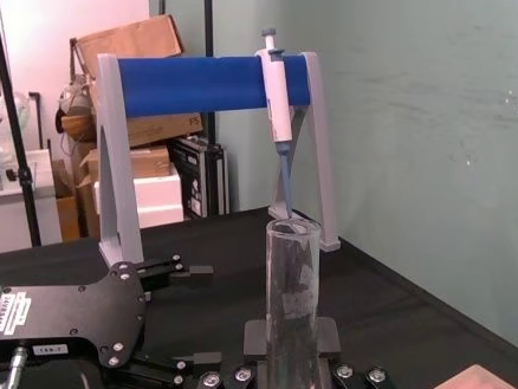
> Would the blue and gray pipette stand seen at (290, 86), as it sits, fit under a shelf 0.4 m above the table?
yes
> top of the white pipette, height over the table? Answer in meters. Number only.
0.270
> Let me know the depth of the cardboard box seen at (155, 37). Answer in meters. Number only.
1.706
